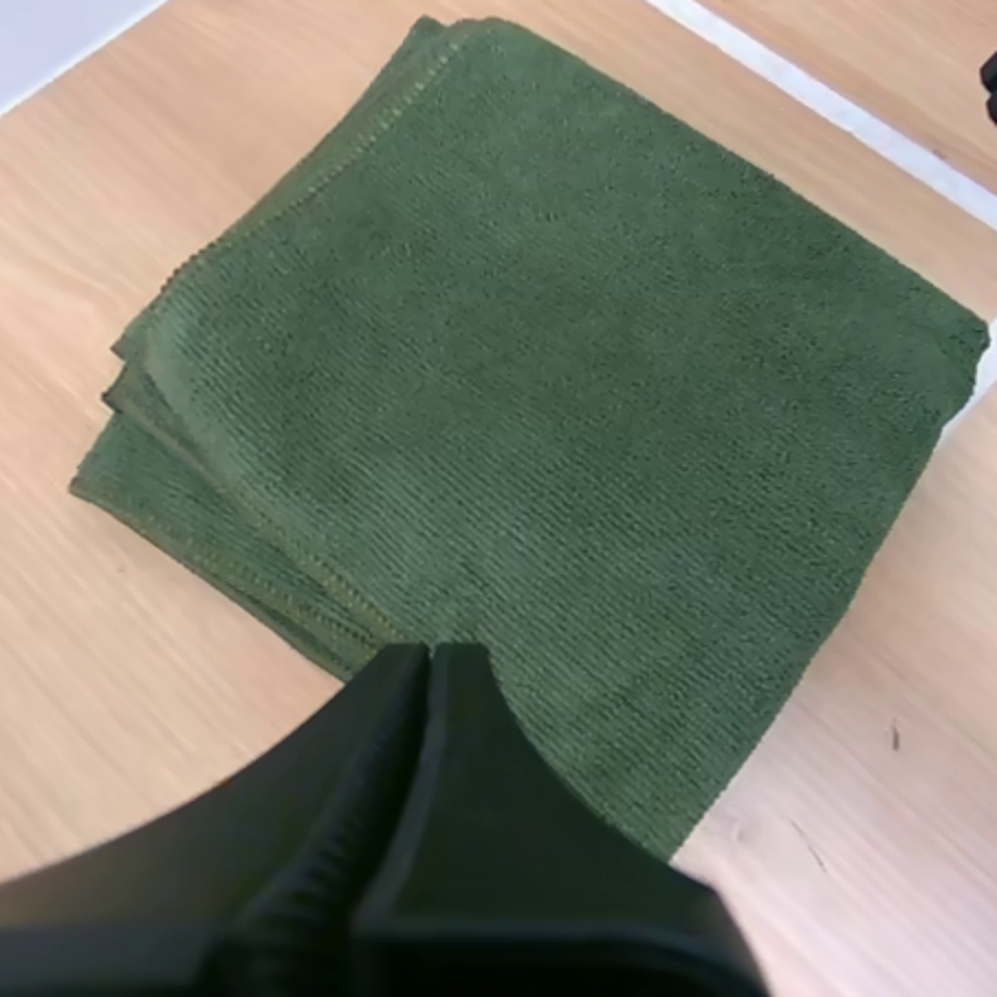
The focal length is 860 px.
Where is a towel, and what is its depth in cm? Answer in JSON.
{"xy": [535, 381], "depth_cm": 22.7}
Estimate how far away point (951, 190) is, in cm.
28.2
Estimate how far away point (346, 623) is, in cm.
22.2
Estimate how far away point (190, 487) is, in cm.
23.0
